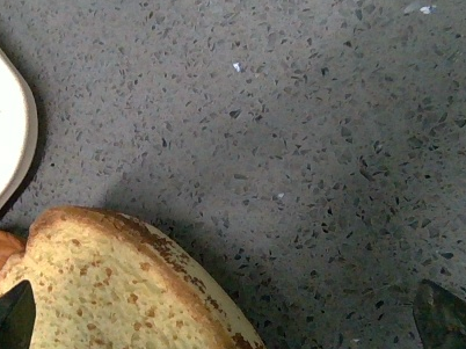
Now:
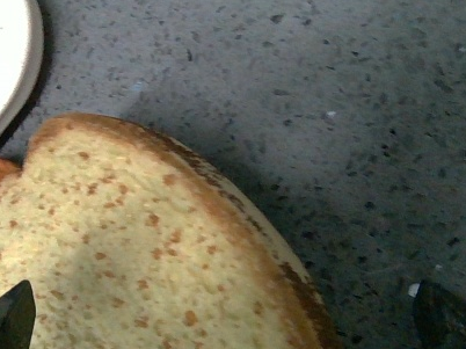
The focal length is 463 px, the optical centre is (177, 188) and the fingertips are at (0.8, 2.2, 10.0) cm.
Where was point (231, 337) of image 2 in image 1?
out of view
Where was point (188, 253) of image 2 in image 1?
[161, 326]
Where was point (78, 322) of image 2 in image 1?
out of view
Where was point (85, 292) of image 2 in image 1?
out of view
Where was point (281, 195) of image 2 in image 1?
[242, 264]
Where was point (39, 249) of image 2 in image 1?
[41, 319]
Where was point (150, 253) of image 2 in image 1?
[132, 325]
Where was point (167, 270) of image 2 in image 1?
[145, 340]
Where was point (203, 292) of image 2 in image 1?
out of view
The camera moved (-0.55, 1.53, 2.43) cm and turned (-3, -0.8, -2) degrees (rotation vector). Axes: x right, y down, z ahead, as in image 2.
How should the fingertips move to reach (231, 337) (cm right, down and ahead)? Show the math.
In image 1: out of view, so can't triangulate
Estimated depth ≈ 8.7 cm
Right of the camera = (x - centre x) · depth / focal length = (231 - 177) · 8.7 / 463 = 1.0 cm
Down from the camera = (y - centre y) · depth / focal length = (337 - 188) · 8.7 / 463 = 2.8 cm
From the fingertips = (right, down, depth) - fingertips = (1.0, 2.8, 8.7) - (0.8, 2.2, 10.0) = (0.2, 0.6, -1.3) cm
Between the fingers? yes
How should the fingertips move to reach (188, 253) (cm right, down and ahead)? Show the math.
In image 1: (161, 326)
Lens distortion: small
Without the rotation = (161, 326) rotated by (3, 0.8, 2) degrees = (163, 299)
Parallax in y = 299 - 253 = 46 px
Pixels from centre = 299 - 188 = 111 px
Depth = (focal length · move down - pixels from centre · move ahead) / parallax = (463 · 1.53 - 111 · 2.43) / 46 = (708.39 - 269.73) / 46 = 438.66 / 46 = 9.5 cm
Right of the camera = (x - centre x) · depth / focal length = (188 - 177) · 9.5 / 463 = 0.2 cm
Down from the camera = (y - centre y) · depth / focal length = (253 - 188) · 9.5 / 463 = 1.3 cm
From the fingertips = (right, down, depth) - fingertips = (0.2, 1.3, 9.5) - (0.8, 2.2, 10.0) = (-0.6, -0.9, -0.5) cm
Between the fingers? maybe
